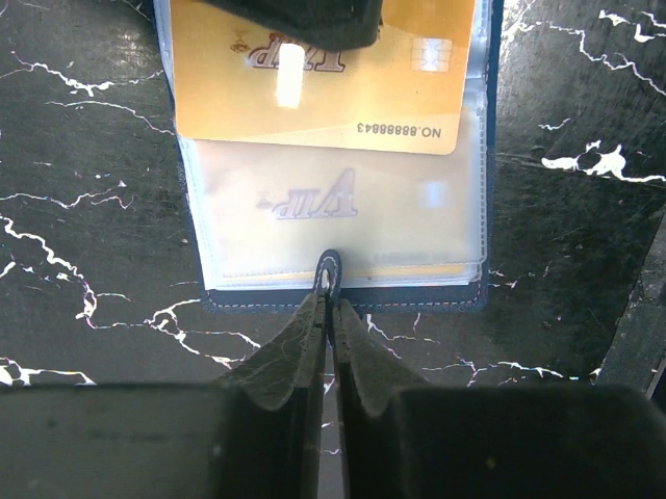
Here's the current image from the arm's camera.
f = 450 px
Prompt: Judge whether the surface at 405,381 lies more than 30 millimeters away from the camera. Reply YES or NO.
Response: YES.

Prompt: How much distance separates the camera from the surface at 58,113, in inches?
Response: 6.1

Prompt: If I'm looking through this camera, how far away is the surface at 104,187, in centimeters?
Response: 16.2

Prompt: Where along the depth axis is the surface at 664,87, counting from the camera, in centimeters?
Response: 13.6

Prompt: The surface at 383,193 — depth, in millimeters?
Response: 144

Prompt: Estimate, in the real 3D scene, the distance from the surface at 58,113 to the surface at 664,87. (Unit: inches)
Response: 7.7

